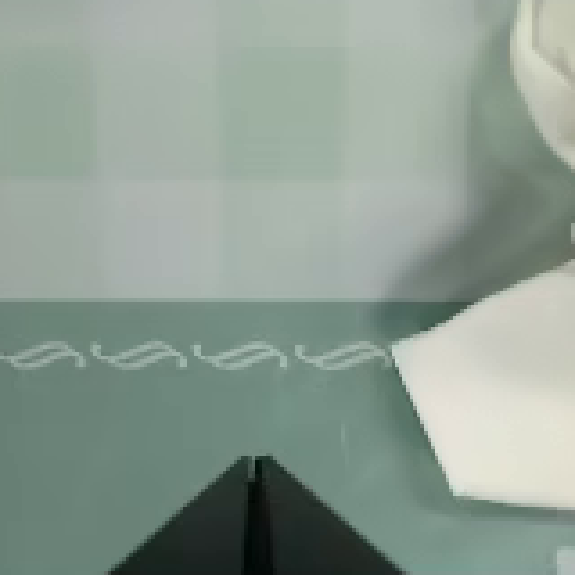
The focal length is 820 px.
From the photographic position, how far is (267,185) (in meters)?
0.277

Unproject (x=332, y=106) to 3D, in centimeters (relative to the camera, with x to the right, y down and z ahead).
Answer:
(1.5, -5.9, 27.3)

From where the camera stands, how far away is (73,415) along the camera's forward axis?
0.963 ft

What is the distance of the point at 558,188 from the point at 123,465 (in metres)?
0.180

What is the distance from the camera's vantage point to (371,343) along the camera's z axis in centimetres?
28.9

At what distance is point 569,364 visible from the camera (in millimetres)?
266

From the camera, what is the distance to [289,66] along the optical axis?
27.0cm

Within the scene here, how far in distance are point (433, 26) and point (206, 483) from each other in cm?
17.5

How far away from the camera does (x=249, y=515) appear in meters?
0.161

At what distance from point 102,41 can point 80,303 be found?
8.8 cm

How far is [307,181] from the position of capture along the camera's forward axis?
10.92 inches

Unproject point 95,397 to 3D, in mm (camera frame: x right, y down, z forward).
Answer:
(-69, 40, 292)

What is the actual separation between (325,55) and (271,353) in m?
0.102

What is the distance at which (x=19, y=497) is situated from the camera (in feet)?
0.984

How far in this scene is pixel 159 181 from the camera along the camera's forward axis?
0.908 ft

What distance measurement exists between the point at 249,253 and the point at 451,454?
95 mm

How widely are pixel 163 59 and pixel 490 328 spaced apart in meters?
0.136

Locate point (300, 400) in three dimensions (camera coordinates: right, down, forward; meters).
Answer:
(0.004, 0.040, 0.293)
